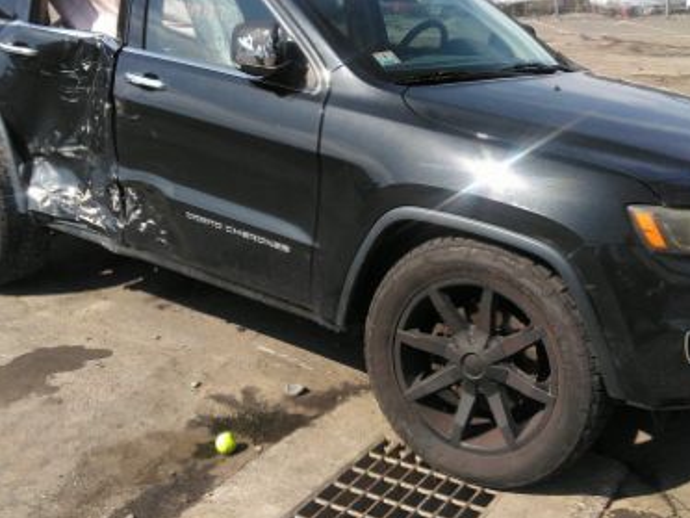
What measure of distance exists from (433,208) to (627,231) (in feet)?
2.06

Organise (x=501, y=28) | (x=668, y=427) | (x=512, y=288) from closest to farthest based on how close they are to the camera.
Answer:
1. (x=512, y=288)
2. (x=668, y=427)
3. (x=501, y=28)

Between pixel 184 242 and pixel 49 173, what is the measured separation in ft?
3.16

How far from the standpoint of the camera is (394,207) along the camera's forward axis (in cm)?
303

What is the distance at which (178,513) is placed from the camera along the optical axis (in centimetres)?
300

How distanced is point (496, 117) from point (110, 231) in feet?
6.35

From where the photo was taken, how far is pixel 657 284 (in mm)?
2632

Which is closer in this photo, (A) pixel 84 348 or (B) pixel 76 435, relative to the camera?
(B) pixel 76 435

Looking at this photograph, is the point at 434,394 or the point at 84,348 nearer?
the point at 434,394

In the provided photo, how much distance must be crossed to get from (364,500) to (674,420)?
1.31m

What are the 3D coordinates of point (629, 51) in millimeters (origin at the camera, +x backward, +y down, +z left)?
(-15564, -3651, -5008)

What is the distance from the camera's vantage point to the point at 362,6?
3649 mm

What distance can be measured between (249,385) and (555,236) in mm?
1670

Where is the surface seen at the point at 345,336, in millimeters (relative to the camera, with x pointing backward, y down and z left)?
(-4314, 365, -6)

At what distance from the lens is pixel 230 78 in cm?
349

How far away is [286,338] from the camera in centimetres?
431

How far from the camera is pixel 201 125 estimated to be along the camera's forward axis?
3564 mm

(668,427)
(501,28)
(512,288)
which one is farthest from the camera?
(501,28)

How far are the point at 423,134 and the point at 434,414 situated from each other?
97 centimetres

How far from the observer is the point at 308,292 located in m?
3.39

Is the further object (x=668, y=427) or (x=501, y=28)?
(x=501, y=28)

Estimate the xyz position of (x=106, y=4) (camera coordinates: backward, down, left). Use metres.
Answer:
(-4.04, -1.14, 1.06)

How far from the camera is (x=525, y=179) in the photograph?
2.78 metres
